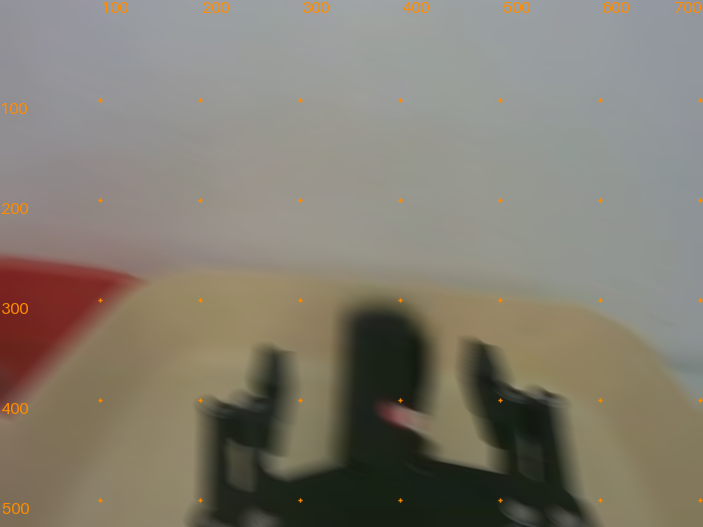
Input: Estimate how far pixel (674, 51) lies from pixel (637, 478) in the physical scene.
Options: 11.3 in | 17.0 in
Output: 11.3 in
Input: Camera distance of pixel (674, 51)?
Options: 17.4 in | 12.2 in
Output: 12.2 in
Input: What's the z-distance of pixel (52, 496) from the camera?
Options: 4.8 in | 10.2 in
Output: 10.2 in
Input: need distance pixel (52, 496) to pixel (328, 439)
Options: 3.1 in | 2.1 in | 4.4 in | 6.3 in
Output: 6.3 in
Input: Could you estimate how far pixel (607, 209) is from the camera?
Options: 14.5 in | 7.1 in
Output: 14.5 in
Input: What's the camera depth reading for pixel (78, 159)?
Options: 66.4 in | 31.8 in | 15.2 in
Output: 15.2 in
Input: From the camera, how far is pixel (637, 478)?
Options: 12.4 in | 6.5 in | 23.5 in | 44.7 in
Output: 12.4 in
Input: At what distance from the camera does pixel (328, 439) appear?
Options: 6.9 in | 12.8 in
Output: 12.8 in
